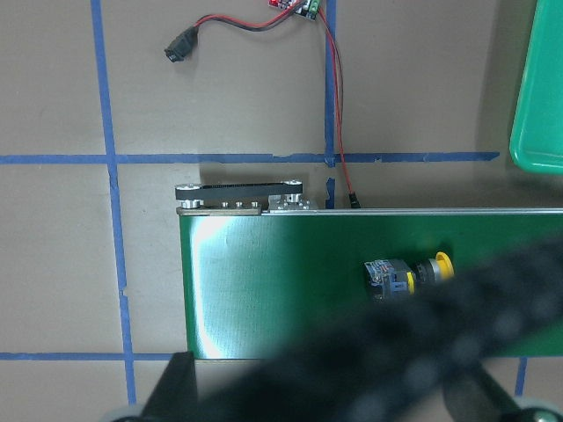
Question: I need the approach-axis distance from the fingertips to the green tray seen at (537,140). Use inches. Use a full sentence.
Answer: Counting only the direction the gripper points, the green tray seen at (537,140) is ahead of the jaw tips by 11.6 inches.

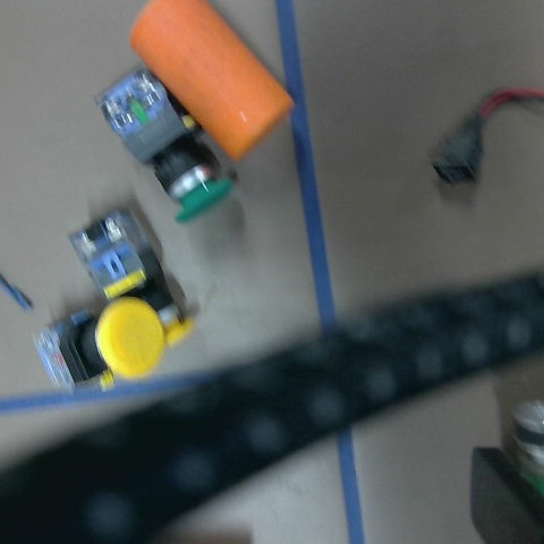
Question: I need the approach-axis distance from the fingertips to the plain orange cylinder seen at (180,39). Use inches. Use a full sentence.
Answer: Counting only the direction the gripper points, the plain orange cylinder seen at (180,39) is ahead of the jaw tips by 4.9 inches.

